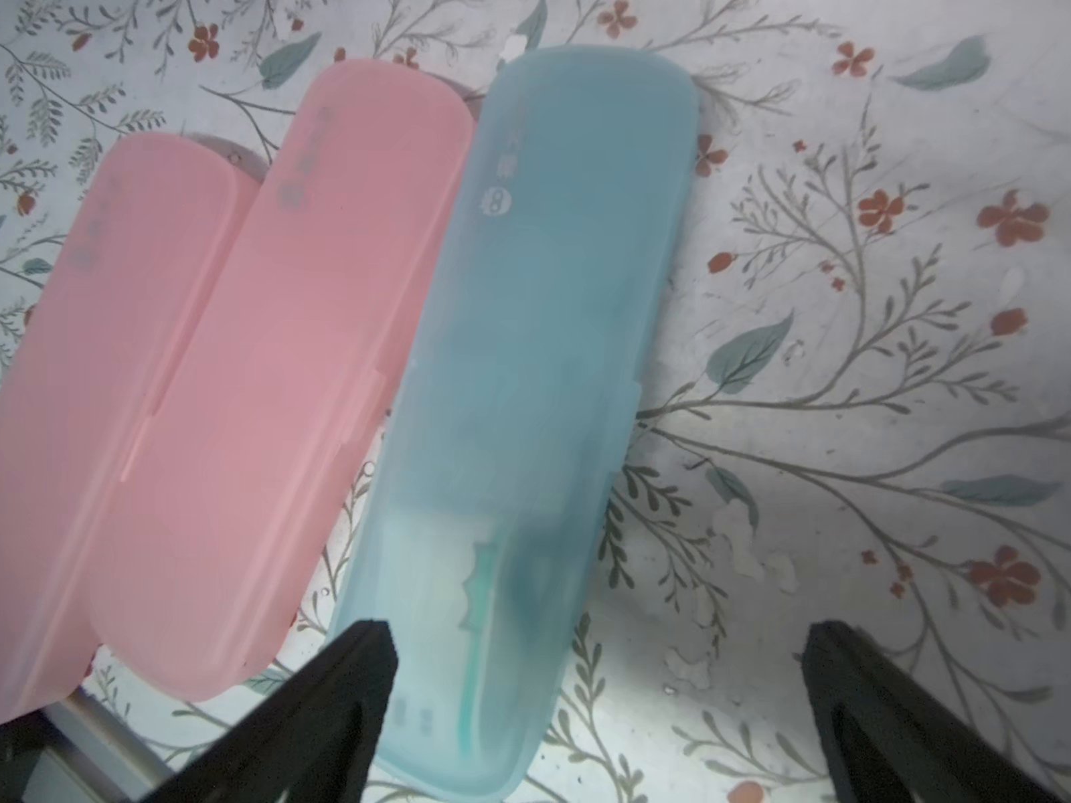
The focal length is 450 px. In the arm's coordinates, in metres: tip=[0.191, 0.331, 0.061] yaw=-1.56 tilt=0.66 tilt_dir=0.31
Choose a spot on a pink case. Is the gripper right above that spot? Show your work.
Pink case: pixel (294, 390)
Where the gripper would land: (635, 594)
Gap right in the image ≈ -0.116 m
Gap up in the image ≈ 0.060 m
Image right, in the arm's axes = (cos(yaw), sin(yaw)) = (cos(-1.56), sin(-1.56)) = (0.011, -1.000)
Image up, in the arm's axes = (-sin(yaw), cos(yaw)) = (1.000, 0.011)
Move = gap right × image right + gap up × image up = -0.116 × (0.011, -1.000) + 0.060 × (1.000, 0.011) = (0.059, 0.117) m
Goal = tip + move = (0.191, 0.331) + (0.059, 0.117) = (0.250, 0.448) m
Length of the move = √(0.059² + 0.117²) = 0.131 m
Lined up (within 0.02 m)? 0.131 ≥ 0.02, so no
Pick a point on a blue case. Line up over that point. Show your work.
Blue case: pixel (539, 361)
Where the gripper would land: (635, 594)
Gap right in the image ≈ -0.026 m
Gap up in the image ≈ 0.067 m
Image right, in the arm's axes = (cos(yaw), sin(yaw)) = (cos(-1.56), sin(-1.56)) = (0.011, -1.000)
Image up, in the arm's axes = (-sin(yaw), cos(yaw)) = (1.000, 0.011)
Move = gap right × image right + gap up × image up = -0.026 × (0.011, -1.000) + 0.067 × (1.000, 0.011) = (0.067, 0.027) m
Goal = tip + move = (0.191, 0.331) + (0.067, 0.027) = (0.258, 0.358) m
Length of the move = √(0.067² + 0.027²) = 0.072 m
Lined up to begin with (within 0.02 m)? 0.072 ≥ 0.02, so no
